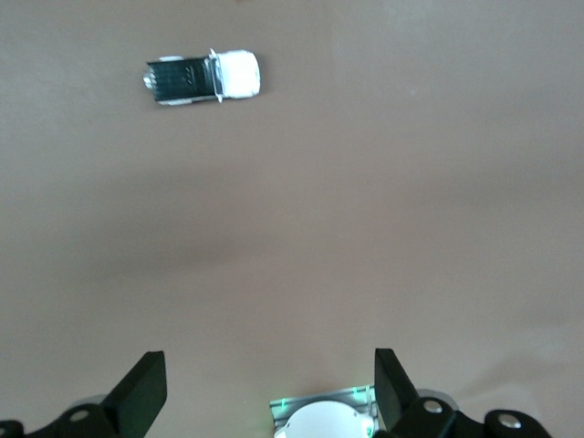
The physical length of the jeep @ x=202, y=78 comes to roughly 13.5 cm.
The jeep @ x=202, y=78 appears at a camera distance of 41.6 cm.
